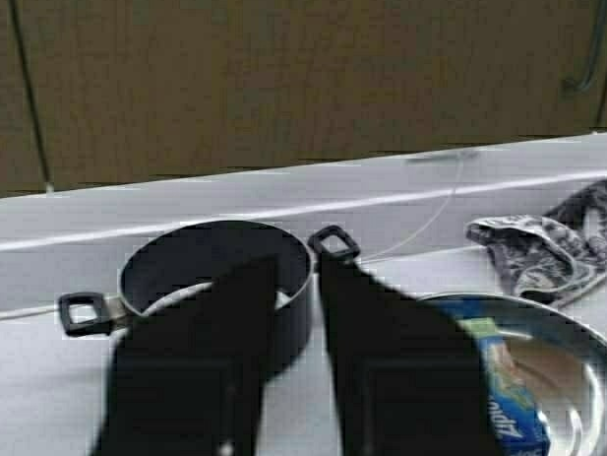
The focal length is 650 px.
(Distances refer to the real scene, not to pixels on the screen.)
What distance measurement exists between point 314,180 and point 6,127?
0.483 m

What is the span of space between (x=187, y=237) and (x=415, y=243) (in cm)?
33.5

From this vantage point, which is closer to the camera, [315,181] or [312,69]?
[312,69]

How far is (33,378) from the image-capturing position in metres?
0.746

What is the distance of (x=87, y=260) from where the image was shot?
866 millimetres

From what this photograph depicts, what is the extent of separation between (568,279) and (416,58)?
47.8 centimetres

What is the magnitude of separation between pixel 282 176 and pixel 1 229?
1.193 ft

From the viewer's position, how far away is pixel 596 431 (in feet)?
2.083

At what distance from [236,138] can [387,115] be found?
0.116 metres

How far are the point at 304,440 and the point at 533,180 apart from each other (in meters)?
0.522

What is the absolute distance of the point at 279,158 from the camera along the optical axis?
1.652 feet

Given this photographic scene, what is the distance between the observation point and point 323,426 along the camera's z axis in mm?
659

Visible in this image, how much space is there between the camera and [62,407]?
704mm

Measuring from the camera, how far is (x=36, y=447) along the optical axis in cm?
65.5

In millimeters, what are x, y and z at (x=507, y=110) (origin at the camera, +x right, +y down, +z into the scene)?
(162, -93, 520)

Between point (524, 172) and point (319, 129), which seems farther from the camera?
point (524, 172)

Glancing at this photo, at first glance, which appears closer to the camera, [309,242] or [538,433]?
[538,433]

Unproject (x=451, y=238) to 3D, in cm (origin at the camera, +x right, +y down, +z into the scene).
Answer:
(21.7, 1.6, 95.9)

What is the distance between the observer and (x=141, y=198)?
845 mm

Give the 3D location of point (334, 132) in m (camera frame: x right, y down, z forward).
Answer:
(0.024, -0.073, 0.501)

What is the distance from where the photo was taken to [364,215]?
90.9cm
